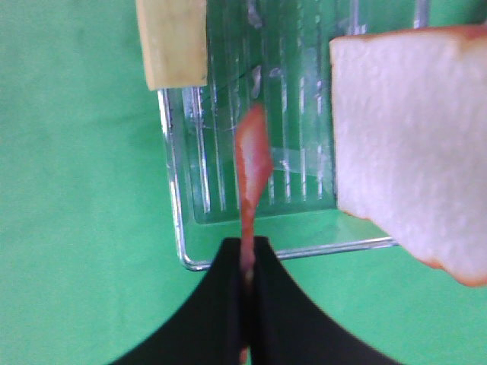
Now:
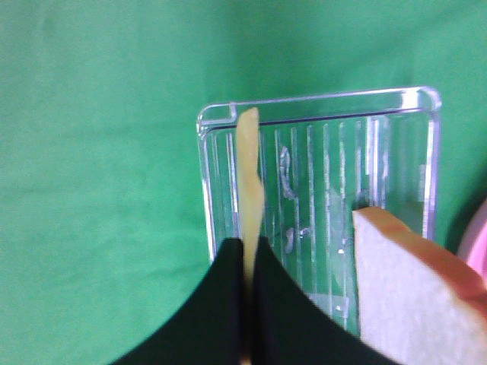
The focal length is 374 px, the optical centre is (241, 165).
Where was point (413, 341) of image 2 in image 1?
[402, 153]
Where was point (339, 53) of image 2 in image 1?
out of view
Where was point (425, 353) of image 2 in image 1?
[418, 156]
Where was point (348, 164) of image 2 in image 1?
out of view
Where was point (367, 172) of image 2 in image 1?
out of view
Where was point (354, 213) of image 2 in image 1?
[331, 44]
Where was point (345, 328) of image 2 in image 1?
[320, 191]
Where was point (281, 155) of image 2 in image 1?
out of view
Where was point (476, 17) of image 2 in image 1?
out of view
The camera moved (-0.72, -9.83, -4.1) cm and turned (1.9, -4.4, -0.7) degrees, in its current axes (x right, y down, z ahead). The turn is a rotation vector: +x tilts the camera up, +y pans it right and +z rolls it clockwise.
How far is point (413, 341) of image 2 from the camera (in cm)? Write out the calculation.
Same point in image 1: (402, 153)
Lens distortion: small
Without the rotation = (402, 153) rotated by (-1.9, 4.4, 0.7) degrees = (437, 167)
Parallax in y = 167 − 341 = -174 px
Pixels from centre = 167 − 165 = 2 px
Depth = (focal length × move down − pixels from centre × move ahead) / parallax = (374 × (-9.83) − 2 × (-4.1)) / (-174) = (-3676.42 − (-8.2)) / (-174) = -3668.22 / (-174) = 21.1 cm
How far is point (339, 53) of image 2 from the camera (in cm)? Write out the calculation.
Same point in image 1: out of view, so can't triangulate
Depth by eye ≈ 24.6 cm
